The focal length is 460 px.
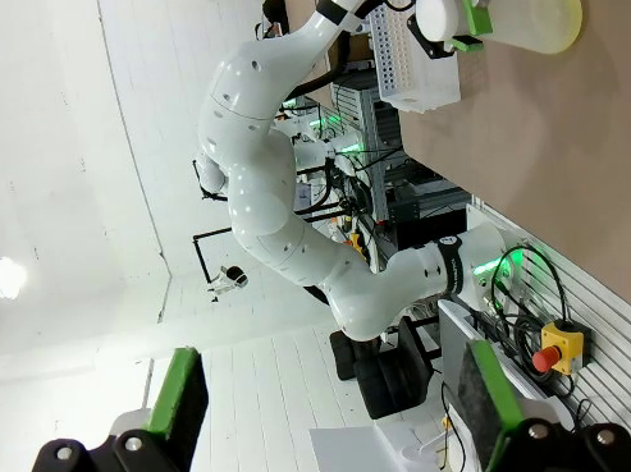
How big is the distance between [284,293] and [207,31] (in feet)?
8.683

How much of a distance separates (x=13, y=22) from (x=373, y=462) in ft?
15.551

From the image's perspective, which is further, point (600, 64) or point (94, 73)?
point (94, 73)

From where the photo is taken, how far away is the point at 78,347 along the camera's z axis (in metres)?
3.965

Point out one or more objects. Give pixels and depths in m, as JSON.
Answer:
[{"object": "flask", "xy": [529, 5], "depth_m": 0.380}]

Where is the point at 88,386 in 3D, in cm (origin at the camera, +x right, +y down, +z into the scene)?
(-192.1, 128.7, 347.6)

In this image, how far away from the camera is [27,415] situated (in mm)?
3171

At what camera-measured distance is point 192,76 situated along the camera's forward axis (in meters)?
4.212

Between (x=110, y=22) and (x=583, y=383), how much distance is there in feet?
14.964

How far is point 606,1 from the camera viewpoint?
1.150 feet

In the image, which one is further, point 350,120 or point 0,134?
point 0,134

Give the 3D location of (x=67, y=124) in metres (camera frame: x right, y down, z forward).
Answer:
(-2.463, -1.100, 4.059)

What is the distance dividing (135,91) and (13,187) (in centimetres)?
166.5

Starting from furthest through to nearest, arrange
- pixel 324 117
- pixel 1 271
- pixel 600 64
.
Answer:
1. pixel 1 271
2. pixel 324 117
3. pixel 600 64

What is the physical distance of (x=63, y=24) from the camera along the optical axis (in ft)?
12.084

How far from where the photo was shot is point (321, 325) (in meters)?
3.940

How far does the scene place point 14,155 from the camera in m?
4.007

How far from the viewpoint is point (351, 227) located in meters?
2.424
